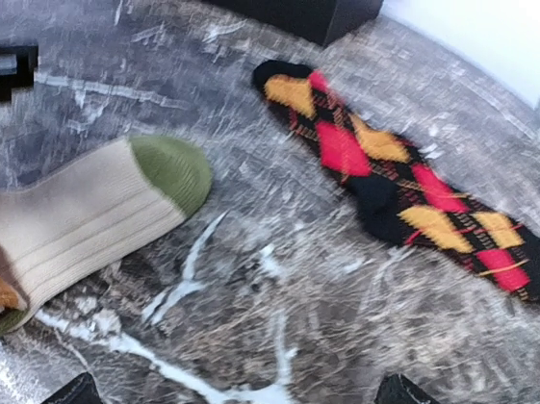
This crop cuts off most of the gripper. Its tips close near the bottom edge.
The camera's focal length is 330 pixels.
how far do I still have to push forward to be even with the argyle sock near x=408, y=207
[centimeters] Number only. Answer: 12.0
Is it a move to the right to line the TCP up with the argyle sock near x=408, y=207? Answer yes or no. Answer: yes
